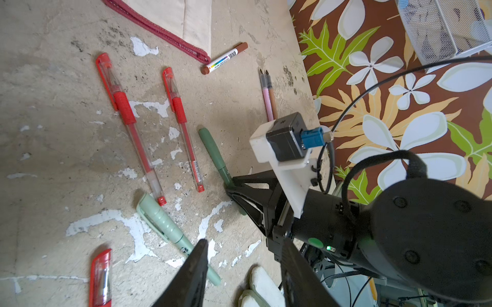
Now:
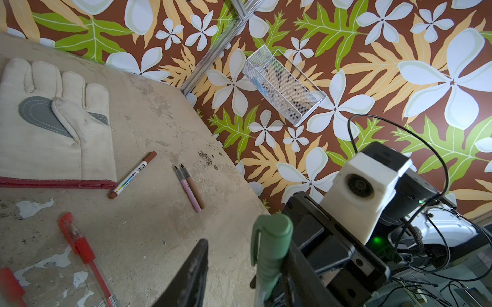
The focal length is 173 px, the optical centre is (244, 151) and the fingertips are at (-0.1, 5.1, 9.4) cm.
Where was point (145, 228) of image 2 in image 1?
[226, 118]
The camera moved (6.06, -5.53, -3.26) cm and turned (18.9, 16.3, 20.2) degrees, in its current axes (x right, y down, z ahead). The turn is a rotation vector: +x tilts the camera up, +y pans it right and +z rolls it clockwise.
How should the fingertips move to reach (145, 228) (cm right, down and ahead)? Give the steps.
Same point in image 1: (226, 118)
Lens distortion: small, but non-square pixels can throw off triangulation
Depth ≈ 28.5 cm
Right of the camera ≈ -16.5 cm
Down from the camera ≈ 11.9 cm
From the fingertips = (right, down, depth) − fingertips = (-16.5, 11.9, 28.5) − (-0.1, 5.1, 9.4) = (-16.4, 6.8, 19.1) cm
If I closed now, would that point be between the fingertips? no
